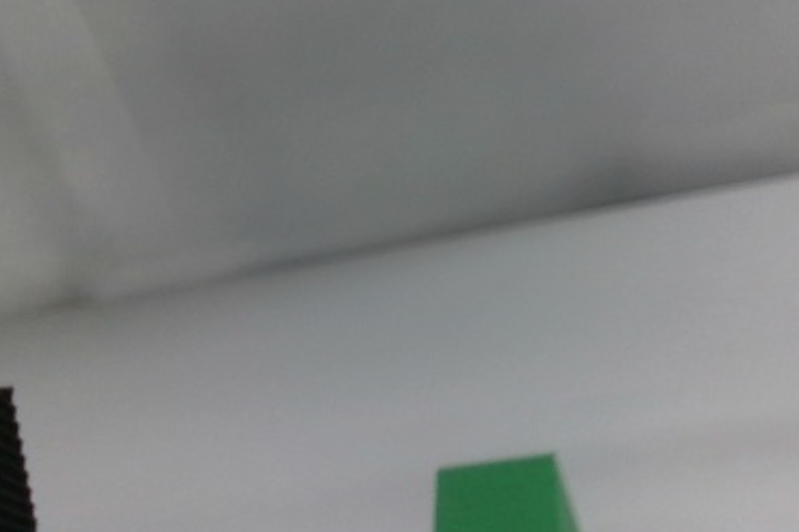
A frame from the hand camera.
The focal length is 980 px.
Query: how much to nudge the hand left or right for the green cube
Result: About 3.1 cm right, I think.
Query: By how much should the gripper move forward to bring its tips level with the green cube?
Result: 19.8 cm along the approach axis.
